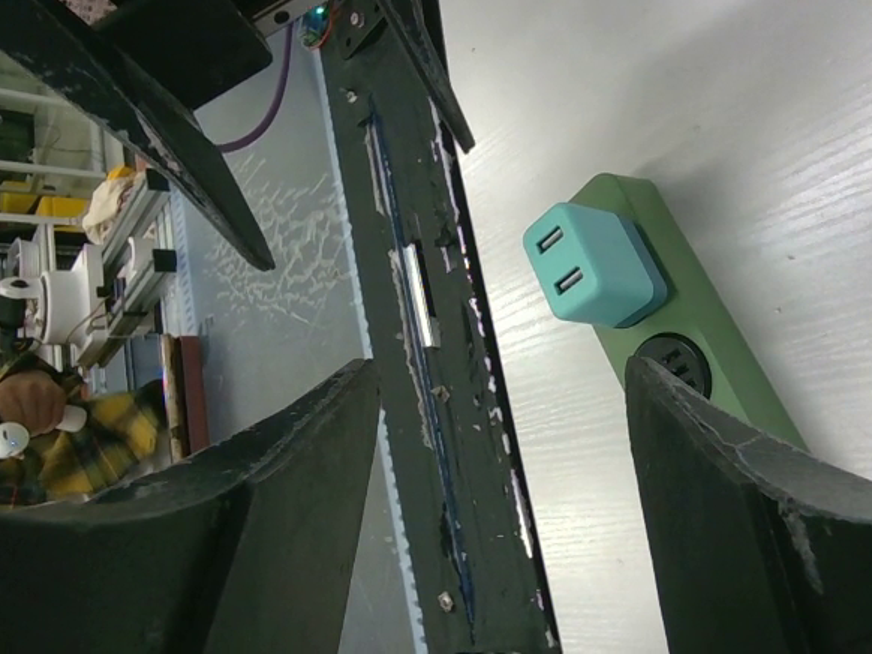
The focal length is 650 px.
- Were the green power strip @ (x=692, y=317) moved across to the gripper's other side, would it appear right of the gripper in the image?
- no
- If a hand at the photo's centre retreats from the teal plug @ (x=600, y=278), does it go right or left?
- left
- If the camera were level and pointing due north, would the teal plug @ (x=600, y=278) be toward the east or west?
- east
